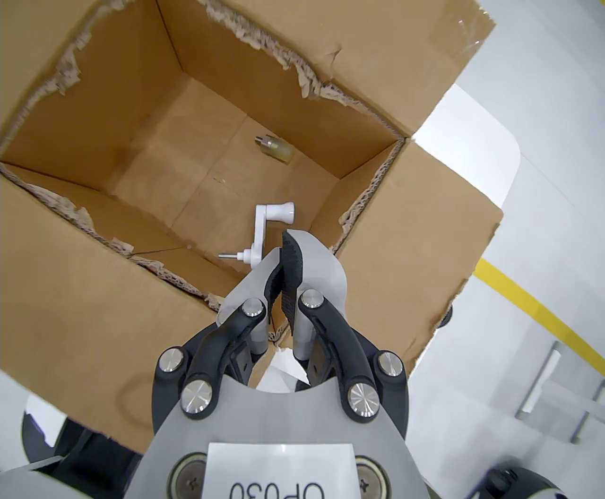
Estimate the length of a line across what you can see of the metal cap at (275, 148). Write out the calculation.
Physical span ≈ 6.4 cm
Opposite edges: (255, 138), (292, 156)
Span in the image = sqrt((292 - 255)^2 + (156 - 138)^2) = 41 px
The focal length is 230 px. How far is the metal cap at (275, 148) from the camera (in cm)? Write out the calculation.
Distance = focal length * physical span / span in the image = 230 * 6.4 / 41 = 35.9 cm
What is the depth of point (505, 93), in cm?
105.8
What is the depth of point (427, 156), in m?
0.210
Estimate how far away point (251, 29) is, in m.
0.189
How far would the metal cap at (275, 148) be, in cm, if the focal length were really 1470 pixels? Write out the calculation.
Distance = focal length * physical span / span in the image = 1470 * 6.4 / 41 = 229.5 cm
